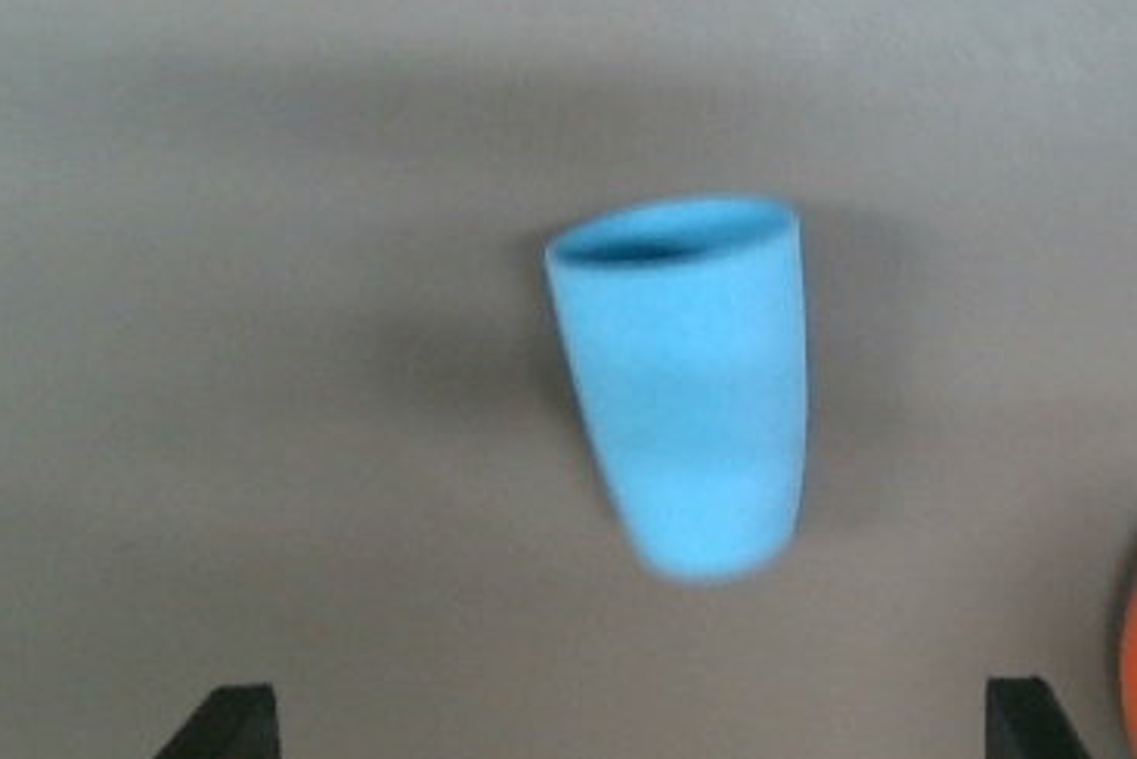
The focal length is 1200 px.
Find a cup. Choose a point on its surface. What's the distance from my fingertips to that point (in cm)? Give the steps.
Where the fingertips would meet: pixel (635, 701), depth ≈ 16.4 cm
Cup: pixel (683, 385), depth ≈ 34.0 cm
Ahead = object depth - fingertip depth = 34.0 - 16.4 = 17.6 cm
Right of the fingertips ≈ 0.2 cm
Down from the fingertips ≈ -2.6 cm
Distance = √(ahead² + right² + down²) = √(17.6² + 0.2² + (-2.6)²) = 17.8 cm
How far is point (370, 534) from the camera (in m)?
0.41
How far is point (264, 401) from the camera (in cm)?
40.3
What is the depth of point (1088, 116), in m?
0.37
